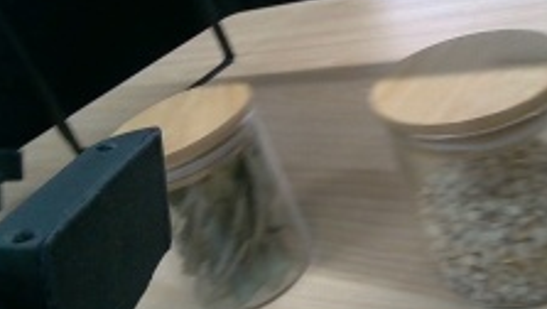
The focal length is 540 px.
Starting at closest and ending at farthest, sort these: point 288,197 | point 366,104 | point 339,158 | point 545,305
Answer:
point 545,305 → point 288,197 → point 339,158 → point 366,104

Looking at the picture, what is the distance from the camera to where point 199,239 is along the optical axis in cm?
22.6

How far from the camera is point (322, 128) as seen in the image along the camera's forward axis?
368mm

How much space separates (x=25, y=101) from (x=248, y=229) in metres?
1.255

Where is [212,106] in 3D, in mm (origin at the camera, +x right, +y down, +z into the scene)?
(-25, -20, 229)

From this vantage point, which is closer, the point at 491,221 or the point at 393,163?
the point at 491,221

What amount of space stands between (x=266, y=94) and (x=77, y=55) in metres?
1.087

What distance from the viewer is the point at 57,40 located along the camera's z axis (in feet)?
4.509

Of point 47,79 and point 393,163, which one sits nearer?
point 393,163

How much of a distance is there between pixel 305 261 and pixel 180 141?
0.085 meters

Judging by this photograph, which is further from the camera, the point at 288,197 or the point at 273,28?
the point at 273,28

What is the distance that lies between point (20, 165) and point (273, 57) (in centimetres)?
24.8

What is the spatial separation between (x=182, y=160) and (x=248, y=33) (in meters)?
0.487

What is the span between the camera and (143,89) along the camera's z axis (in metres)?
0.623

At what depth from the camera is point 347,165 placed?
0.313 metres

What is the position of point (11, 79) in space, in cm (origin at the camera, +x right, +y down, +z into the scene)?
(-60.1, -17.6, 130.4)

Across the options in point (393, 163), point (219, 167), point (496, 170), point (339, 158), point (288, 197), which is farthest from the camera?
point (339, 158)

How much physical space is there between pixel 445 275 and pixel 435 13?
0.345m

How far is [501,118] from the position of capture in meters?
0.147

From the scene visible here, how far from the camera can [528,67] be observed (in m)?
0.161

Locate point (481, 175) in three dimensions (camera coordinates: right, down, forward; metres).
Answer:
(0.064, 0.007, 0.158)

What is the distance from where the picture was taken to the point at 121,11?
149.2 cm

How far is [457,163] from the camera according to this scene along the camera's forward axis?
15.9cm
